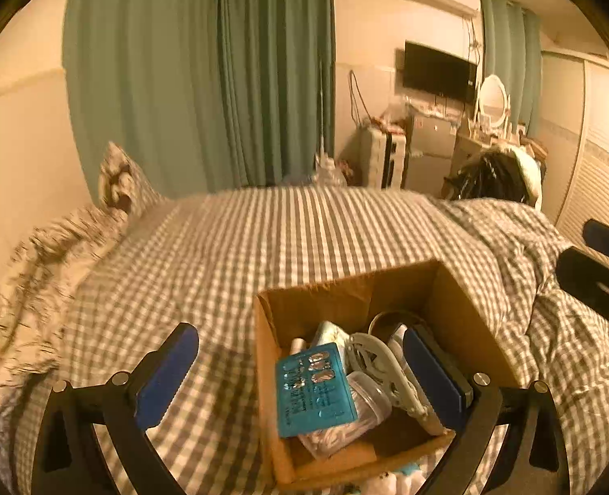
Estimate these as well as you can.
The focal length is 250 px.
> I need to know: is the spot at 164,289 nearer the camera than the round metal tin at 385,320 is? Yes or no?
no
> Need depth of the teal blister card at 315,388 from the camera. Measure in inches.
8.2 in
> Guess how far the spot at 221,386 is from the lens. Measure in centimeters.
23.7 cm
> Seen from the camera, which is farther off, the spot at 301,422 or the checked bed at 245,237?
the checked bed at 245,237
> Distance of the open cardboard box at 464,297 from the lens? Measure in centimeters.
22.5 cm
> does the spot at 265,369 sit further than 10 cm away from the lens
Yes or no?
yes
